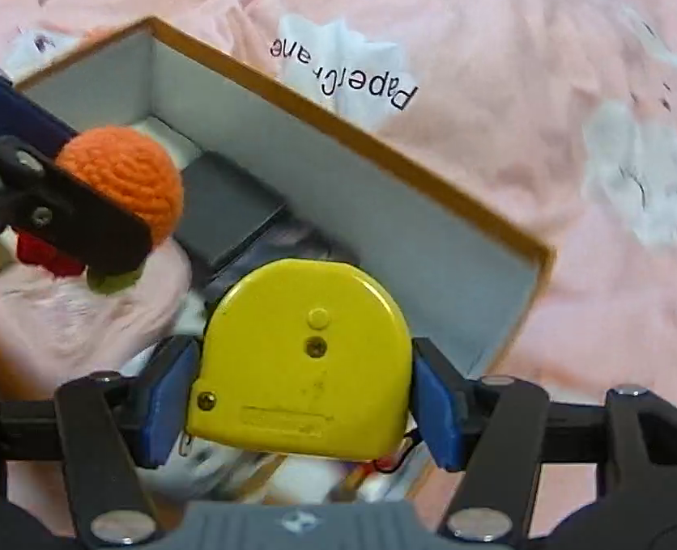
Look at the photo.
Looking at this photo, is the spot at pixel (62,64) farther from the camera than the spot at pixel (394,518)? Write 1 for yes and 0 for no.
1
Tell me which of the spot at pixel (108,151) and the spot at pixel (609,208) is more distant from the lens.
The spot at pixel (609,208).
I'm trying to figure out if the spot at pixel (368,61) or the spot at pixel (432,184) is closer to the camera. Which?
The spot at pixel (432,184).
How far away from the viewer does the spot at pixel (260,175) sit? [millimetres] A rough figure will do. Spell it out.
Four hundred millimetres.
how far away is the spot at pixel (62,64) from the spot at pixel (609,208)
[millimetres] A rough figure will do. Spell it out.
Four hundred fifty-six millimetres.
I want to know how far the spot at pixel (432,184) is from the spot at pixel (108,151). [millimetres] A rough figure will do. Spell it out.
Two hundred millimetres.
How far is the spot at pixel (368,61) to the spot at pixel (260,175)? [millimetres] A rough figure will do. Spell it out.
One hundred sixty-three millimetres.
